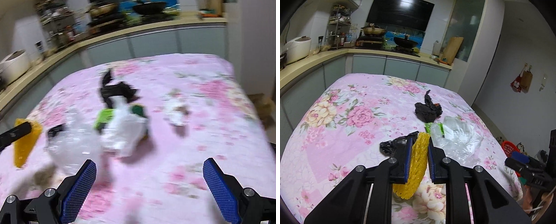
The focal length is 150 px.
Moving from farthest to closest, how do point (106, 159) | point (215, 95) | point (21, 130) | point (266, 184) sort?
point (215, 95)
point (106, 159)
point (21, 130)
point (266, 184)

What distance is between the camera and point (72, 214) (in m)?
0.067

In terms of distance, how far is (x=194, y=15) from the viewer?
1218 mm

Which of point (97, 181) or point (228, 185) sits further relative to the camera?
point (97, 181)

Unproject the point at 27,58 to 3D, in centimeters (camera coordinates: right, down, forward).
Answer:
(-87.0, -42.4, 92.1)

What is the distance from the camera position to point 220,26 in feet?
2.882

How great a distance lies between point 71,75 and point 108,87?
0.386 m

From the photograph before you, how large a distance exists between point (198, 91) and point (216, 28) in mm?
934

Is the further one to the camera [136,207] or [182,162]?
[182,162]

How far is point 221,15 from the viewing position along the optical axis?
0.844 m

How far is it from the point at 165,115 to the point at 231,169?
0.498 feet

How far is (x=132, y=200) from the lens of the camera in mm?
162

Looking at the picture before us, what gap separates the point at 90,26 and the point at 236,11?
114.6cm

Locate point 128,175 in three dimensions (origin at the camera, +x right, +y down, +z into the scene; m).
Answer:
(-0.015, 0.086, 0.195)

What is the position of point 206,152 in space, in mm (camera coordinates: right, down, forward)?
(91, 54, 186)

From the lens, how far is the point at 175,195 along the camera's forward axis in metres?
0.153

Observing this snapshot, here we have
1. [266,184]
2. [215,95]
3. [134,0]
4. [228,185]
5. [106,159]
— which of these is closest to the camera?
[228,185]

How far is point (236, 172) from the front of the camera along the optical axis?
0.148 m

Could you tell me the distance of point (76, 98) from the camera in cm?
43.2

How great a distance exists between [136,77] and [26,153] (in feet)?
1.103

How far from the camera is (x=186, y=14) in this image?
127.4 cm

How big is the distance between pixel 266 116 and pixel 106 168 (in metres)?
1.085

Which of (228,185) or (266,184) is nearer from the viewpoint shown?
(228,185)
